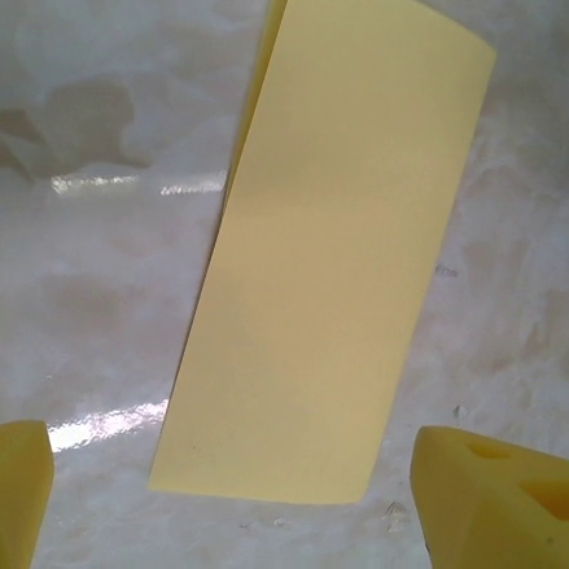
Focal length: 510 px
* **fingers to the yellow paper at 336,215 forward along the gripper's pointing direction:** 11.2cm.
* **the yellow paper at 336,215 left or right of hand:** Right.
